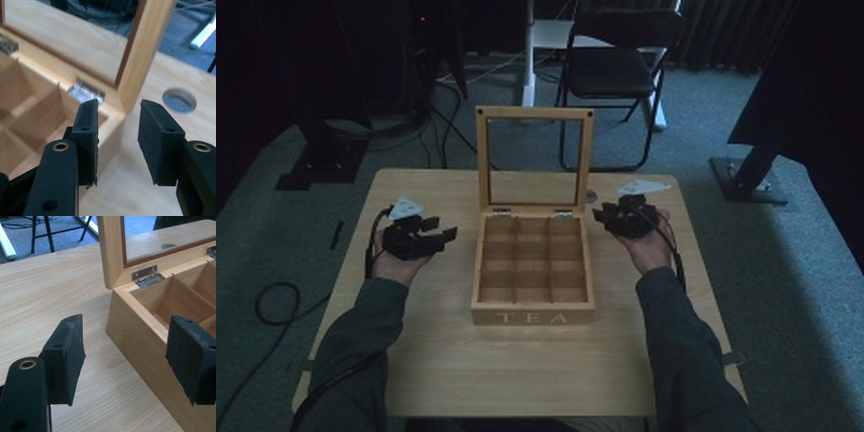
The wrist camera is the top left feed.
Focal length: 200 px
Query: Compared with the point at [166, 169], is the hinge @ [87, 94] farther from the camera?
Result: yes
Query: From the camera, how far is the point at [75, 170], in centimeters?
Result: 6.0 cm or so.
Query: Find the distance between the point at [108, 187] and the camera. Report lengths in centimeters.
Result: I'd estimate 21.6 cm.
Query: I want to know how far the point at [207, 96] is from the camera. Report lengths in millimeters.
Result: Its depth is about 304 mm.
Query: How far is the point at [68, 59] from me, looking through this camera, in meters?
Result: About 0.211 m.
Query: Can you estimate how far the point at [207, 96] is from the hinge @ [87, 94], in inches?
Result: ~7.9 in
